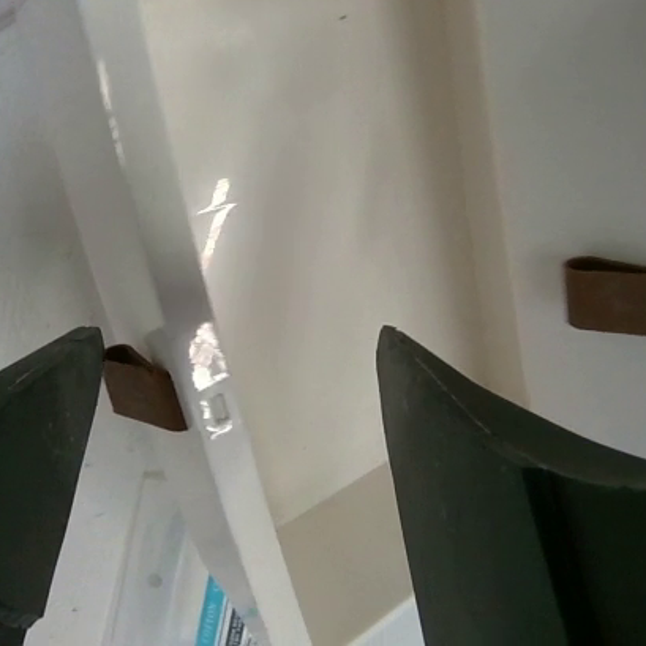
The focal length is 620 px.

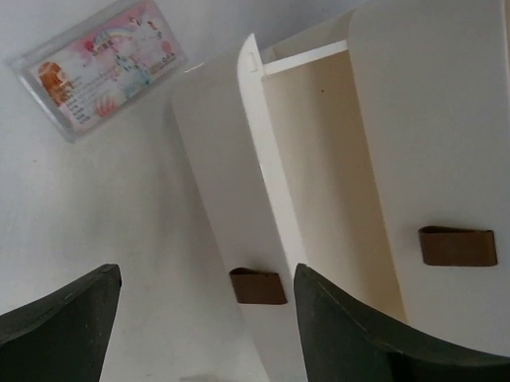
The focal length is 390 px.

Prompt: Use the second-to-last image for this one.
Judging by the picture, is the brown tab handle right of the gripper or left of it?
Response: Left

